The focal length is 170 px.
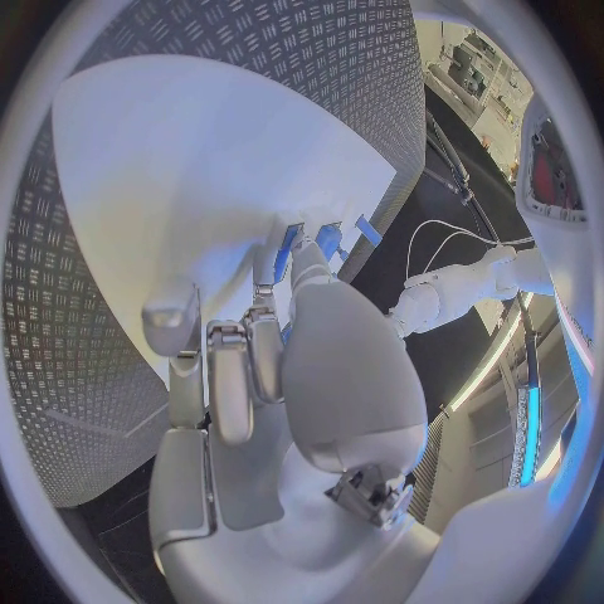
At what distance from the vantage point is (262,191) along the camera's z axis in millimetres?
93

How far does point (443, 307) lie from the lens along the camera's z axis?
0.995 feet

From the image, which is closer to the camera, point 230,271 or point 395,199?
point 230,271

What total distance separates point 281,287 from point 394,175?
0.910 ft

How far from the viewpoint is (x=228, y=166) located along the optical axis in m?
0.067

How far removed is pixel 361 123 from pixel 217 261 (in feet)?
0.497

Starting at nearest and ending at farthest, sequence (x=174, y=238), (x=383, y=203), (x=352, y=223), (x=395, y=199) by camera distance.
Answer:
(x=174, y=238)
(x=352, y=223)
(x=383, y=203)
(x=395, y=199)

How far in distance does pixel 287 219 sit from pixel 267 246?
0.024 metres

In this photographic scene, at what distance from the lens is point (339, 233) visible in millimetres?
150

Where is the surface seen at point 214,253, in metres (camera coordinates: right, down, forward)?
(-0.050, -0.023, 0.095)

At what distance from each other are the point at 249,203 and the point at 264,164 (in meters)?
0.020

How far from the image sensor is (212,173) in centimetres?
6.3

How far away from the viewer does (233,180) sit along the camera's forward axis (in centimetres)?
7.4

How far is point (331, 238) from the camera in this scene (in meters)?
0.142

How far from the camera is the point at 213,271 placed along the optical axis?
0.339 feet

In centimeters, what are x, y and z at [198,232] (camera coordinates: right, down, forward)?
(-5.1, -2.9, 7.7)

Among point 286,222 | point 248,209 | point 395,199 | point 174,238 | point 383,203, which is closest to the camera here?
point 174,238

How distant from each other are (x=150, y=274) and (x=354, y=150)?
173 mm

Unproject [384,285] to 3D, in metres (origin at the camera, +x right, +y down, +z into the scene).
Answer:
(0.438, -0.065, 0.772)

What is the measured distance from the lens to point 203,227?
0.078m

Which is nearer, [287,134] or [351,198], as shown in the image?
[287,134]

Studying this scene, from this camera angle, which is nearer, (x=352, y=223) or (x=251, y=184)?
(x=251, y=184)

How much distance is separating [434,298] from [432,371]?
83.2 centimetres
